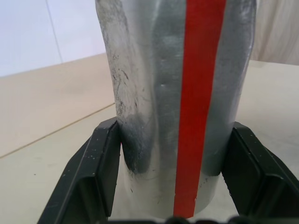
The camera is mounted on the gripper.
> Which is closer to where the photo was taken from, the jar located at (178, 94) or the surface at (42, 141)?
The jar located at (178, 94), I think.
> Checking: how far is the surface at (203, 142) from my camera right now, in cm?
The camera is 6.7 cm from the surface at (203, 142).
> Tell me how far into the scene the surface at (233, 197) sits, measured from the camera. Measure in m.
The surface at (233, 197) sits about 0.076 m away.
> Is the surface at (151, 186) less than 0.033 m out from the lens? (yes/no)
No
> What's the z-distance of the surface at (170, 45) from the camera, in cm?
It's 5.4 cm away.
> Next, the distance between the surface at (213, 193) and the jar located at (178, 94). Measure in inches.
Roughly 2.5 in in a straight line.
